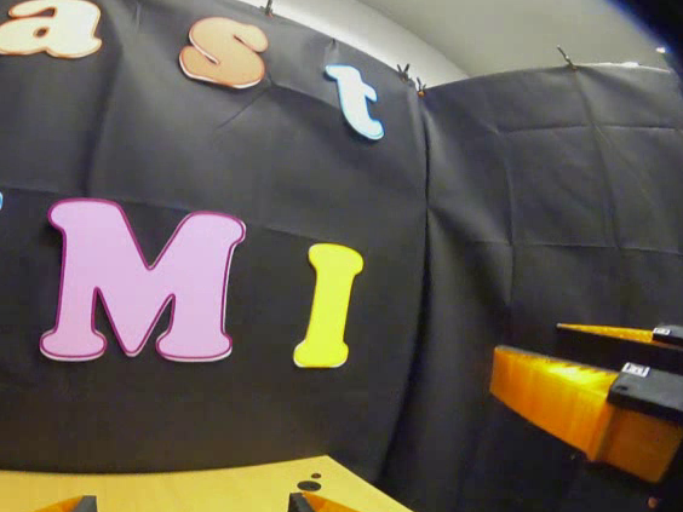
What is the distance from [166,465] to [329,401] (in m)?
0.422

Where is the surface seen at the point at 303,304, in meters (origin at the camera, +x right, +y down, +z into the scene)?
(-0.083, 0.119, 0.848)

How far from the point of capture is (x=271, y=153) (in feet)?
2.769

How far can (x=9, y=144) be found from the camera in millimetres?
481

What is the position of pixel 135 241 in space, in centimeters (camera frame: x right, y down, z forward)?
(-35.3, -3.8, 61.6)

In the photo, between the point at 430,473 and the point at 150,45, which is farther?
the point at 430,473

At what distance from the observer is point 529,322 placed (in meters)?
0.982

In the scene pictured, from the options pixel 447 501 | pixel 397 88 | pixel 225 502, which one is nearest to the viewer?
pixel 225 502

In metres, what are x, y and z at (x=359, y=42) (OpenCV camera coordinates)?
(0.159, -0.923, 1.294)

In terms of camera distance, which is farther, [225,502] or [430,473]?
[430,473]

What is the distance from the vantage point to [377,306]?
39.56 inches

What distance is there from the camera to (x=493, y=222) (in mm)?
1113

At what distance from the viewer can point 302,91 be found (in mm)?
947

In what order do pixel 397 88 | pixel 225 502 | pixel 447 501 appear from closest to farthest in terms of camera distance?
pixel 225 502
pixel 447 501
pixel 397 88

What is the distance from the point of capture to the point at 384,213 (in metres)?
1.062

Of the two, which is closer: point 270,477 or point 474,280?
point 270,477

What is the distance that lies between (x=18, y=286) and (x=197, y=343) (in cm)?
35.2

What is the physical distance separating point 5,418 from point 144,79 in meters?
0.814

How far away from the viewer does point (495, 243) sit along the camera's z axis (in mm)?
1090

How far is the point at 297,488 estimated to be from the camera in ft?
2.307

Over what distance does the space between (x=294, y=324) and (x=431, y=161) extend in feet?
2.632

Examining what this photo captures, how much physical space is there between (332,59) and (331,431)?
118.0cm

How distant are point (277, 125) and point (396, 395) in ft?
2.785
